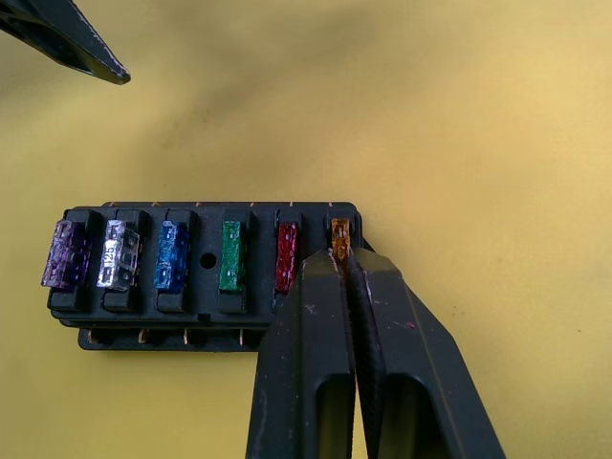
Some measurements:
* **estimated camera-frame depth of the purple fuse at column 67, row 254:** 118 mm.
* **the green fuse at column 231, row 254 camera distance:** 118 mm.
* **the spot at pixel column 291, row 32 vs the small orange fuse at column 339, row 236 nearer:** The small orange fuse at column 339, row 236.
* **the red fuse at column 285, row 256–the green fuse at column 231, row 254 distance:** 17 mm.
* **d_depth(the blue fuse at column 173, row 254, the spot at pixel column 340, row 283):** 44 mm.
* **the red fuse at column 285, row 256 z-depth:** 121 mm.
